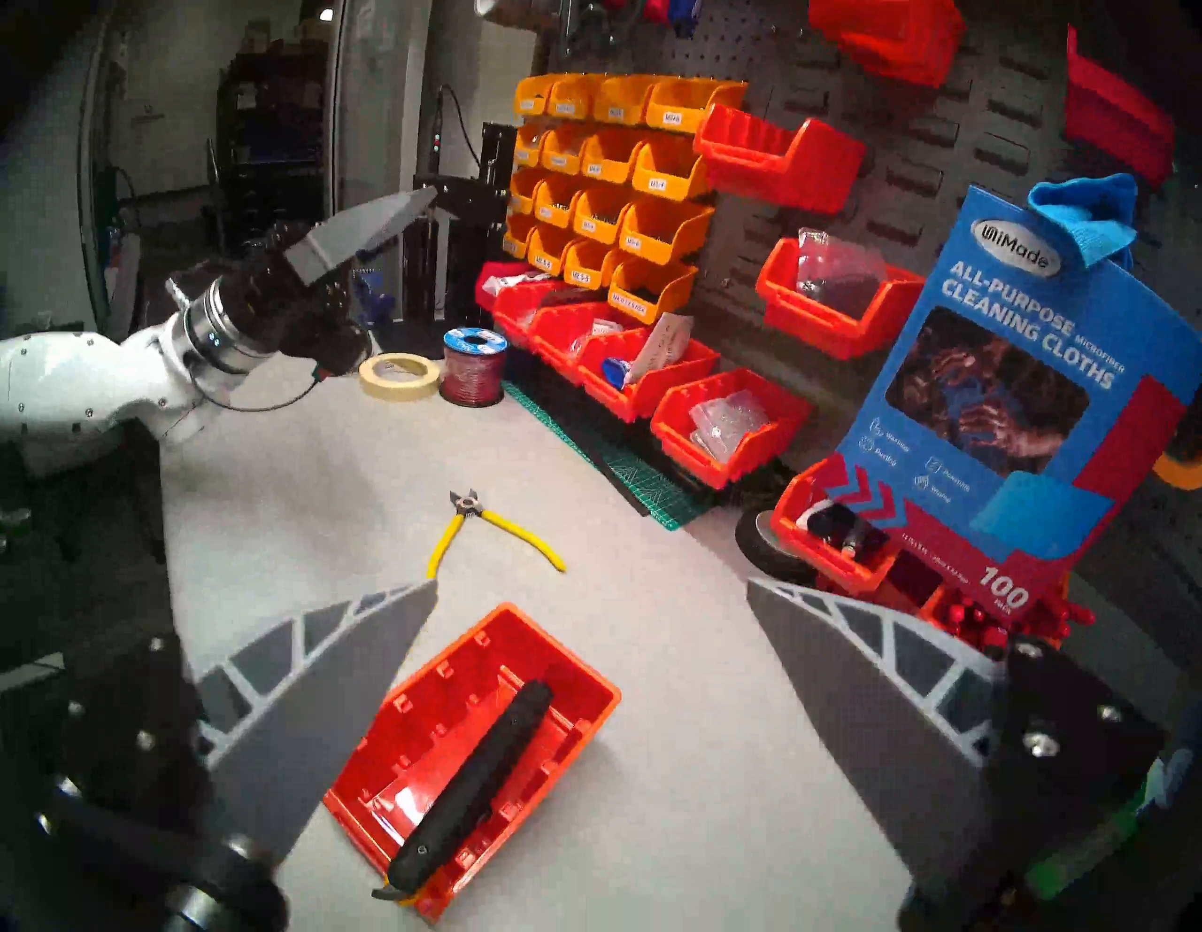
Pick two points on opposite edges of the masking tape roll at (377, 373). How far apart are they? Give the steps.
Physical span ≈ 11.2 cm
Edges: (359, 377), (439, 377)
Span in the image = 439 - 359 = 80 px
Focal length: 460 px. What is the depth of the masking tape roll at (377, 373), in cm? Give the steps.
Distance = focal length * physical span / span in the image = 460 * 11.2 / 80 = 64.4 cm
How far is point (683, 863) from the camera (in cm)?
25.8
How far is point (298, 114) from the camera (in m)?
2.813
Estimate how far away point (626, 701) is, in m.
0.349
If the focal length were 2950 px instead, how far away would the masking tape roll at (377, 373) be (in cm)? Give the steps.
Distance = focal length * physical span / span in the image = 2950 * 11.2 / 80 = 413.0 cm
